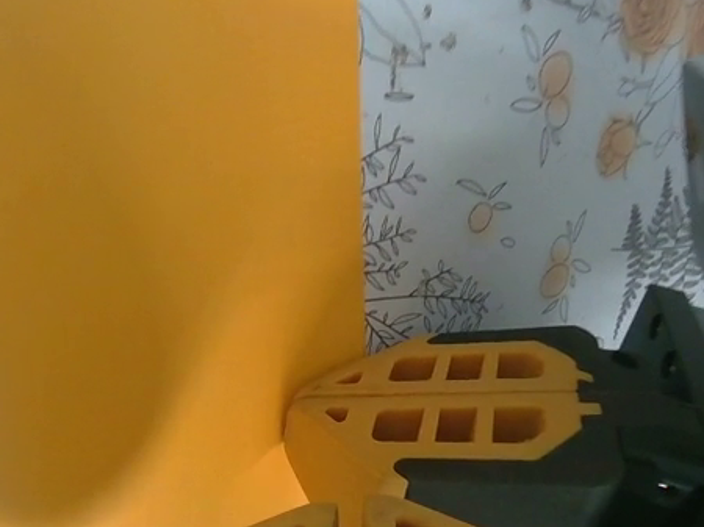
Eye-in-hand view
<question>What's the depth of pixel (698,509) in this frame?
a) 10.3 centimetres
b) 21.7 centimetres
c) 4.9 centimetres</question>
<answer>a)</answer>
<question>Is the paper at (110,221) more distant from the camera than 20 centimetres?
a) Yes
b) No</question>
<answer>b)</answer>
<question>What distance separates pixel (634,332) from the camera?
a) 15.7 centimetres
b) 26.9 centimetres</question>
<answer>a)</answer>
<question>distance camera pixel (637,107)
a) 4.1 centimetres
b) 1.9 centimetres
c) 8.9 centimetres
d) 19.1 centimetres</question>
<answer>d)</answer>
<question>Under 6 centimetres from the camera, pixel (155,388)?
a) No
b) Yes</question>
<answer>a)</answer>
